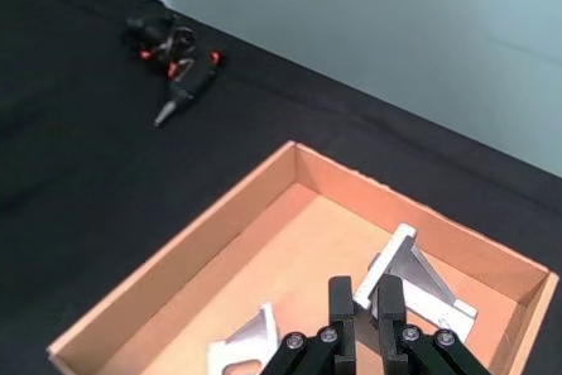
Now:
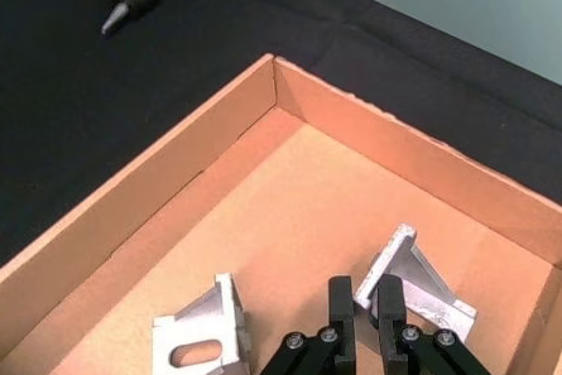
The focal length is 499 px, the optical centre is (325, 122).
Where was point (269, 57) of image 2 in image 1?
[291, 143]
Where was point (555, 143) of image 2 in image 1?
[518, 207]
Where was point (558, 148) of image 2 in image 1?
[522, 211]
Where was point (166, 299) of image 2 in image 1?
[215, 331]
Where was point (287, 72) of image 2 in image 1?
[305, 155]
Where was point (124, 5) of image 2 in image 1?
[172, 103]
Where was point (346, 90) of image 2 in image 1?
[352, 167]
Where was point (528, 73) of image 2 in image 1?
[497, 152]
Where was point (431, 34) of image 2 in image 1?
[418, 122]
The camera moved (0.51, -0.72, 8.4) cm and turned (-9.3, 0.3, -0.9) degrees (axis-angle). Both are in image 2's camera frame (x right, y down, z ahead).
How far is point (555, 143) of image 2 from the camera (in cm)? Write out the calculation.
Match in image 1: (518, 207)
Lens distortion: small
Corrected for the turn = (518, 207) rotated by (9.3, -0.3, 0.9) degrees = (511, 128)
Parallax in x = 511 - 555 = -44 px
Pixels from centre = 511 - 325 = 186 px
Depth = (focal length · move right - pixels from centre · move ahead) / parallax = (499 · 0.51 - 186 · 8.4) / (-44) = (254.49 - 1562.4) / (-44) = -1307.91 / (-44) = 29.7 cm
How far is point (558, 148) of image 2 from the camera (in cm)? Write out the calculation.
Match in image 1: (522, 211)
Lens distortion: small
Corrected for the turn = (522, 211) rotated by (9.3, -0.3, 0.9) degrees = (515, 132)
Parallax in x = 515 - 558 = -43 px
Pixels from centre = 515 - 325 = 190 px
Depth = (focal length · move right - pixels from centre · move ahead) / parallax = (499 · 0.51 - 190 · 8.4) / (-43) = (254.49 - 1596) / (-43) = -1341.51 / (-43) = 31.2 cm
